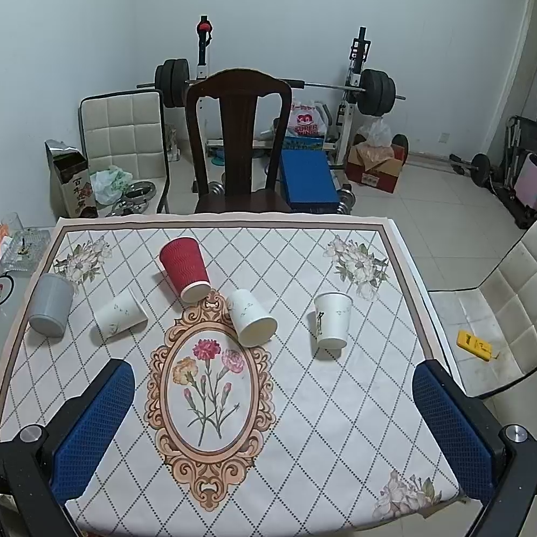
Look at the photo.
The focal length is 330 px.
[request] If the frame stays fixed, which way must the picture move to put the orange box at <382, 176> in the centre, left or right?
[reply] left
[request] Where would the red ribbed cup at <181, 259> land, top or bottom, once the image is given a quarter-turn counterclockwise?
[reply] bottom
